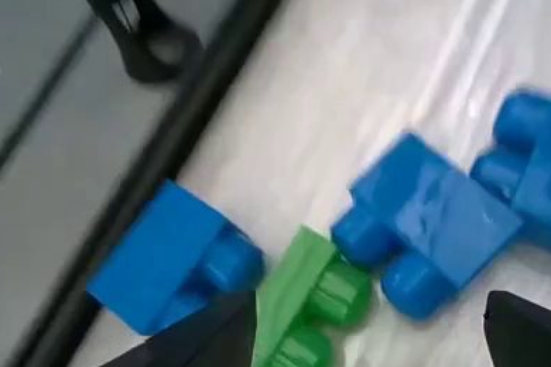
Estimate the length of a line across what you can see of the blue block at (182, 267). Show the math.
Physical span ≈ 6.2 cm
Opposite edges: (132, 328), (224, 218)
Apparent span = √((224 - 132)² + (328 - 218)²) = 143 px
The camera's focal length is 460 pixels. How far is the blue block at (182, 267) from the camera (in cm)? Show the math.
Distance = focal length × physical span / apparent span = 460 × 6.2 / 143 = 19.9 cm
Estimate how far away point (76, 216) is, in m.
1.319
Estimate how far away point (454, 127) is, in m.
0.233
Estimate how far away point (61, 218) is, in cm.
133.1
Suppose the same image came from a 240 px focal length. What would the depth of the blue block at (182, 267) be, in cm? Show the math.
Distance = focal length × physical span / apparent span = 240 × 6.2 / 143 = 10.4 cm
